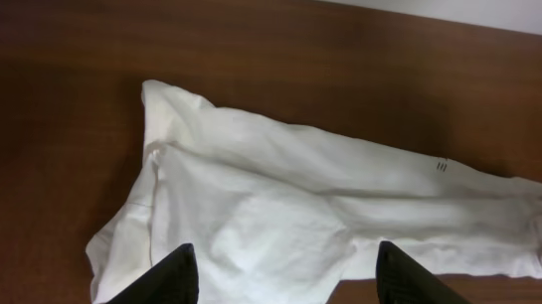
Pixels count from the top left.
Let me know the depth of the spot at (260, 154). I need it in inches.
Roughly 13.1 inches

Is it the spot at (345, 9) or the spot at (327, 211) that's closer to the camera?
The spot at (327, 211)

From the camera, how far is the spot at (512, 264)? I need it in inches.
Roughly 13.1 inches

camera to the spot at (530, 129) distance pls
I need it in inches.
Roughly 17.1 inches

Find the depth of the spot at (433, 234). I need it in inches.
Roughly 12.8 inches

